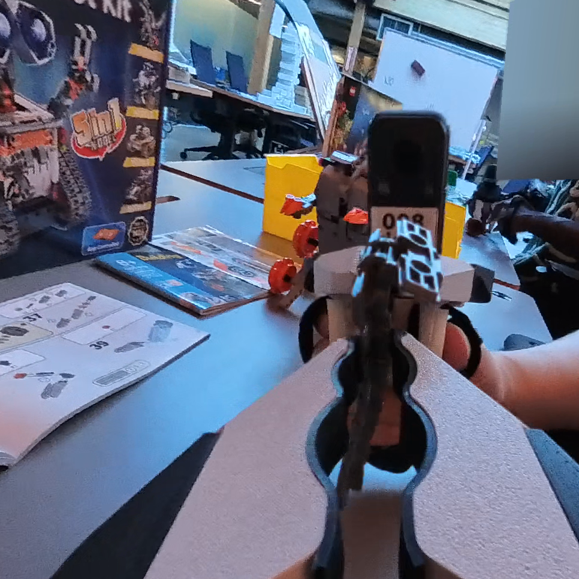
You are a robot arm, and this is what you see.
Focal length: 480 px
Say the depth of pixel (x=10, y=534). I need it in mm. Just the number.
205

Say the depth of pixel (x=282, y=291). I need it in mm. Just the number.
520

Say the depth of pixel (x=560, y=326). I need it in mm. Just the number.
1140

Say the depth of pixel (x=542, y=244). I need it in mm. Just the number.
1222

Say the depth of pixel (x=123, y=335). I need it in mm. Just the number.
375

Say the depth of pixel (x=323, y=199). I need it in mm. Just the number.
465

